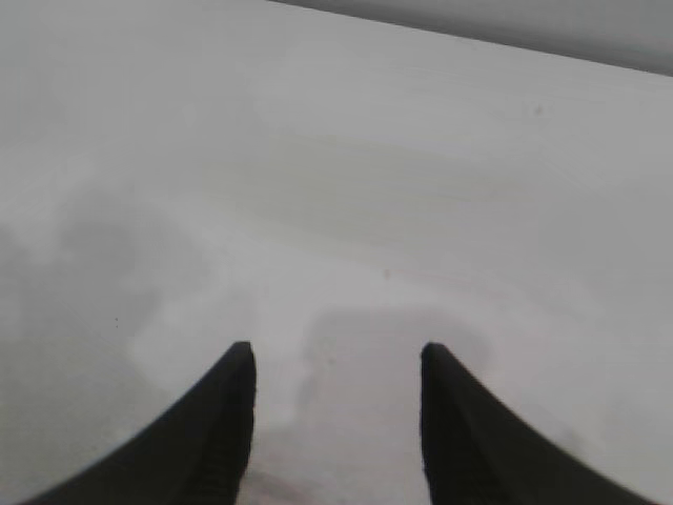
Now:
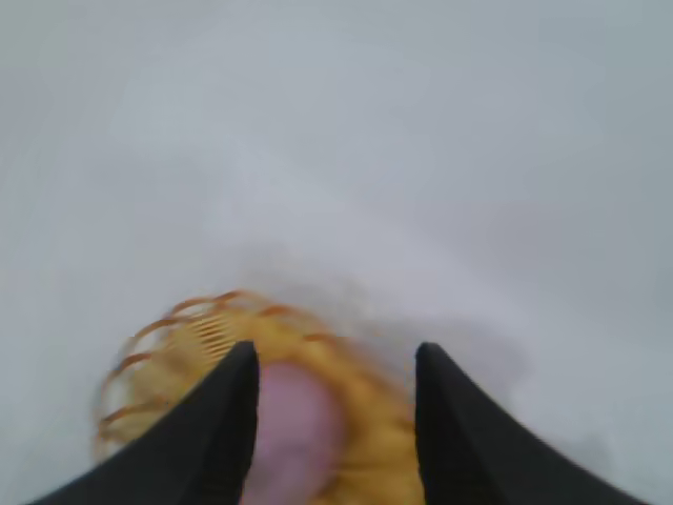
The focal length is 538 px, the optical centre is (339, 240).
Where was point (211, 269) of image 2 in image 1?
out of view
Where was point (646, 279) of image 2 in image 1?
[305, 279]
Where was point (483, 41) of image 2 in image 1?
[137, 84]
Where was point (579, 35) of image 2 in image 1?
[223, 62]
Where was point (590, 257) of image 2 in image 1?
[255, 270]
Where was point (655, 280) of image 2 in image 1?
[313, 278]
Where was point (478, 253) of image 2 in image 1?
[155, 292]
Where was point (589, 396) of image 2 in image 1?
[269, 405]
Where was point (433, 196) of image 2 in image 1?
[107, 245]
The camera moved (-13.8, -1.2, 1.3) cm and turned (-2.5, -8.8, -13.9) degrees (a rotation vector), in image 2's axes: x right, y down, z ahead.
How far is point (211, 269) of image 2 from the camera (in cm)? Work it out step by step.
Match in image 1: out of view, so can't triangulate
Depth by eye ≈ 33.6 cm
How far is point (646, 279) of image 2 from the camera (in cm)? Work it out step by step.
Match in image 1: (305, 279)
Lens distortion: small
Corrected for the turn = (305, 279) rotated by (2.5, 8.8, 13.9) degrees = (381, 256)
Disparity in x = 381 − 646 = -265 px
Pixels from centre = 381 − 339 = 42 px
Depth = (focal length × move right − pixels from centre × move ahead) ÷ disparity = (538 × (-13.8) − 42 × 1.3) ÷ (-265) = (-7424.4 − 54.6) ÷ (-265) = -7479 ÷ (-265) = 28.2 cm
